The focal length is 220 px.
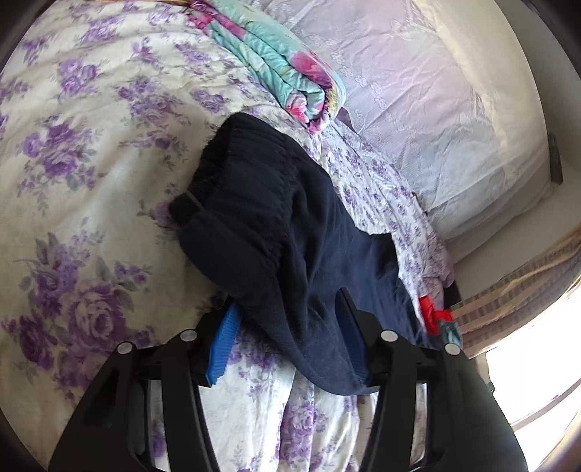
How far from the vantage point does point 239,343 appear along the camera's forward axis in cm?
10.9

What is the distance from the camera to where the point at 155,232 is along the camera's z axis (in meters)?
0.107

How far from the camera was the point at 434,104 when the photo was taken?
60.7 centimetres

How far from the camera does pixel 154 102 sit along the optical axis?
0.138 meters

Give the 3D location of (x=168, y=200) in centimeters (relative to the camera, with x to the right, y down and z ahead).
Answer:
(-7.4, -2.4, 12.3)

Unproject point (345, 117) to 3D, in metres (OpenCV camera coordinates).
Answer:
(0.219, -0.468, 0.755)

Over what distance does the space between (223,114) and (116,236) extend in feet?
0.629

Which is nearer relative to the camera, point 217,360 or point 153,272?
point 217,360

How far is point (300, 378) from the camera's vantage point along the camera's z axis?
0.143 metres

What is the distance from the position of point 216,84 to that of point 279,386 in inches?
12.88

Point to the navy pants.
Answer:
(275, 225)

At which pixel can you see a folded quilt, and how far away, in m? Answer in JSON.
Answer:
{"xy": [290, 76], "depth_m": 0.354}

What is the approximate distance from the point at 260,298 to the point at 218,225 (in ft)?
0.123

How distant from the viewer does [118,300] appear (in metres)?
0.076

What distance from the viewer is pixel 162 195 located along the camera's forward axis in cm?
12.0

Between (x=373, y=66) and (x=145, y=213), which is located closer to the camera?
(x=145, y=213)

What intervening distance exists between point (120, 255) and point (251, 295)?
0.224ft

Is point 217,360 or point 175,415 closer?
point 175,415

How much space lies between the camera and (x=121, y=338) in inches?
2.70
